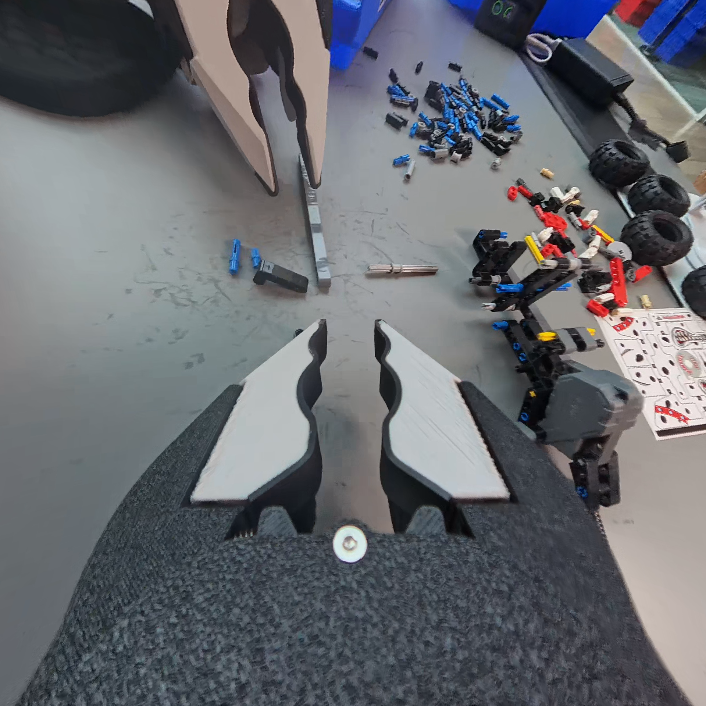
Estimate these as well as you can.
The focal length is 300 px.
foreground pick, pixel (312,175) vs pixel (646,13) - pixel (312,175)
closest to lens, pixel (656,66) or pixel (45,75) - pixel (45,75)
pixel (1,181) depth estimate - 0.167 m
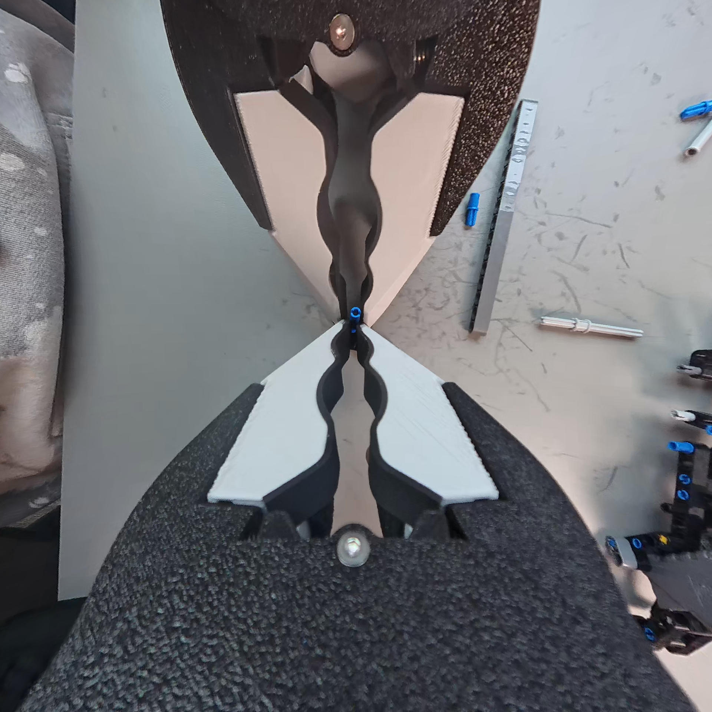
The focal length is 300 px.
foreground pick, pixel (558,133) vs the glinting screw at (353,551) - the glinting screw at (353,551)
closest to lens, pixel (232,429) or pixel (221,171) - pixel (232,429)
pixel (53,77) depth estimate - 0.164 m
